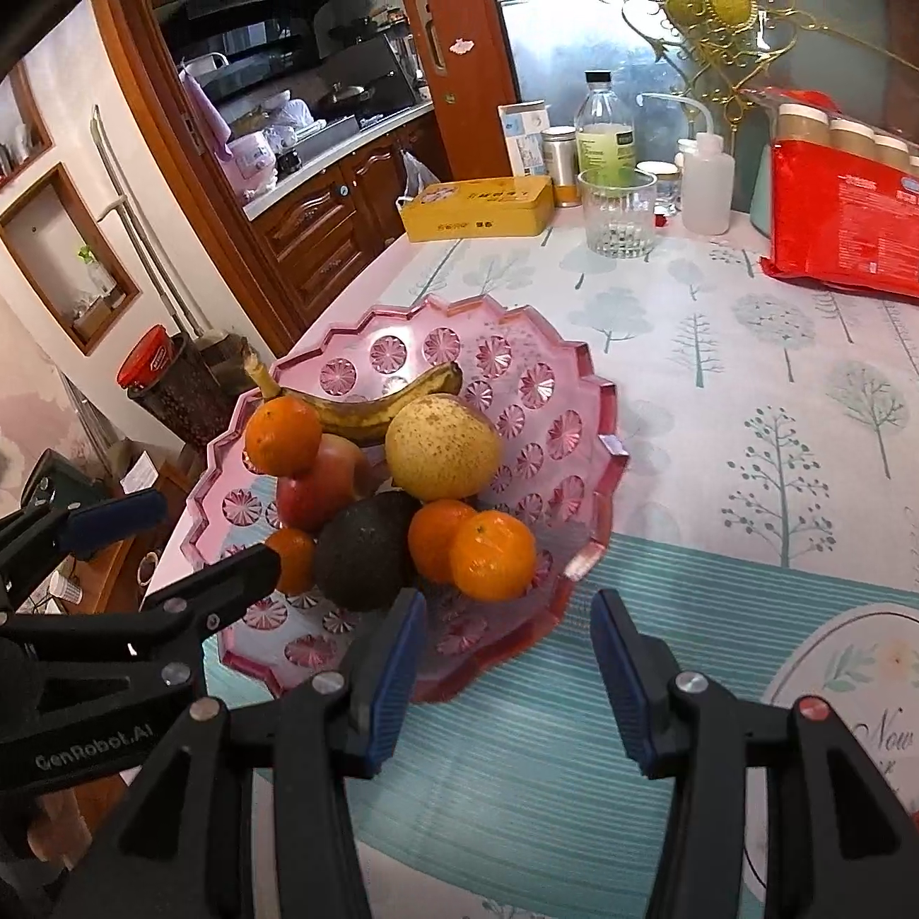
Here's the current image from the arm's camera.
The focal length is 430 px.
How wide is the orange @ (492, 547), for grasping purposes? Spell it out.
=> four centimetres
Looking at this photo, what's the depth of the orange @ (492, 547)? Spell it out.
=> eighteen centimetres
